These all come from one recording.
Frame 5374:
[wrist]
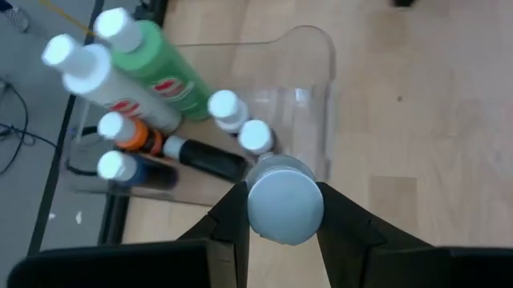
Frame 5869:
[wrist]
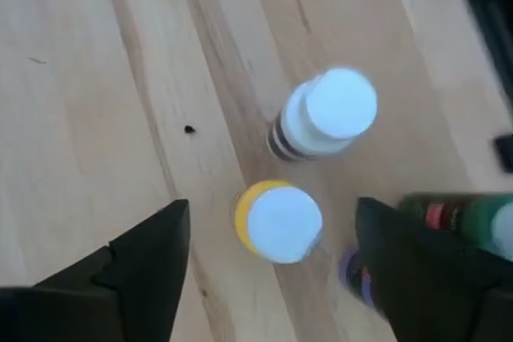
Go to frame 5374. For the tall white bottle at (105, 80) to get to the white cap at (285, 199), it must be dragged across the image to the right.
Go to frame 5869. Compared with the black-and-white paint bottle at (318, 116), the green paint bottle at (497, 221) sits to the right in the photo.
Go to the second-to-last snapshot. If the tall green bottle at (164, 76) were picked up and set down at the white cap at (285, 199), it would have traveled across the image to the right.
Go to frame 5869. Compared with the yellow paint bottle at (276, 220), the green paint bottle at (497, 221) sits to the right in the photo.
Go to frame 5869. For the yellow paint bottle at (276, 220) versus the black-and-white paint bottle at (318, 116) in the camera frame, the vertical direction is down.
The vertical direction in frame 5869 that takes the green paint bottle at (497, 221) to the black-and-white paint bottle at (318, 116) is up.
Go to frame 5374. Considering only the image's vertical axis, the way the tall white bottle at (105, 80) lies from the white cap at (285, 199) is up.
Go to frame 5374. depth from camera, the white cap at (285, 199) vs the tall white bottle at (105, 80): closer
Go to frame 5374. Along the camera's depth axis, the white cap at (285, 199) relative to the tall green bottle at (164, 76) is closer.
